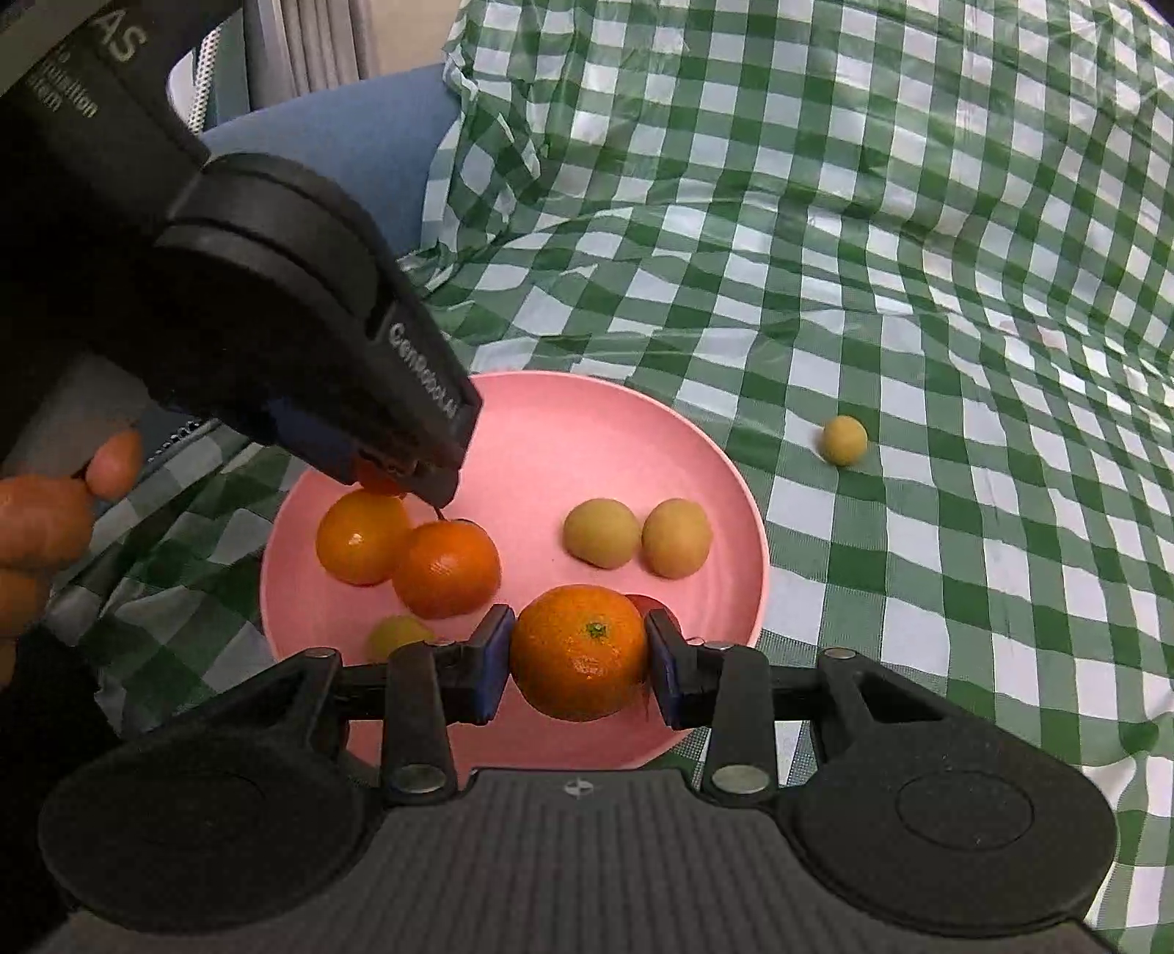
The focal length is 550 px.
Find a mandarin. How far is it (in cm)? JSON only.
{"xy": [580, 650], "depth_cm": 11.9}
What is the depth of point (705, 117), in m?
0.430
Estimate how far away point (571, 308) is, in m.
0.360
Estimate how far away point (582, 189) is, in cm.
47.5
